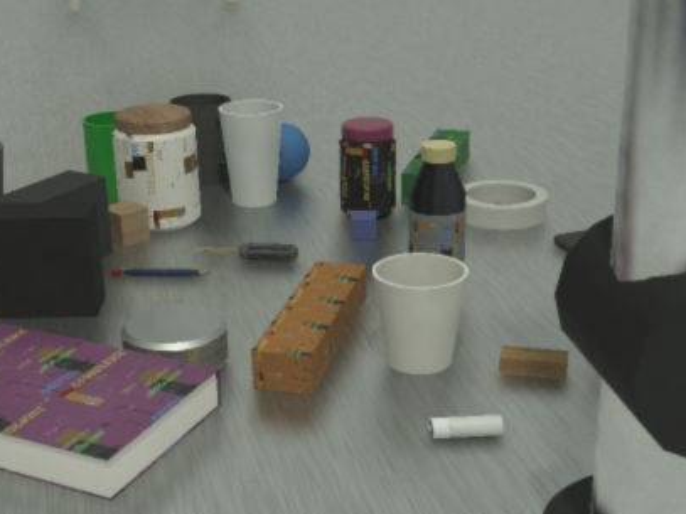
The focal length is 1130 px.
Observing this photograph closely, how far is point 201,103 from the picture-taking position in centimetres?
140.2

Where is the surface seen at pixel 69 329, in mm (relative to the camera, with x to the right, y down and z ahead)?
(-240, 64, 982)

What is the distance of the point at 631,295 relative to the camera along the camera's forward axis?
55.8 cm

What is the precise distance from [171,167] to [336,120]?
0.505 metres

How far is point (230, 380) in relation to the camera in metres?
0.889

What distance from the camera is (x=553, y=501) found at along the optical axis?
26.16 inches

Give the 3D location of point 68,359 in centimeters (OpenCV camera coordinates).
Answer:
(-21.1, 7.9, 85.6)

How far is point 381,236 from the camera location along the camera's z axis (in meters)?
1.190

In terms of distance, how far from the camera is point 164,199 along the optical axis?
1.196 m

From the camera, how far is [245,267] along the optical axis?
1.115 m

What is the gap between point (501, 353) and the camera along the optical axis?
0.896 m

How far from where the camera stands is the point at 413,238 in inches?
39.79

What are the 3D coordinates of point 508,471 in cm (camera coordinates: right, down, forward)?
(11.1, 14.4, 76.1)
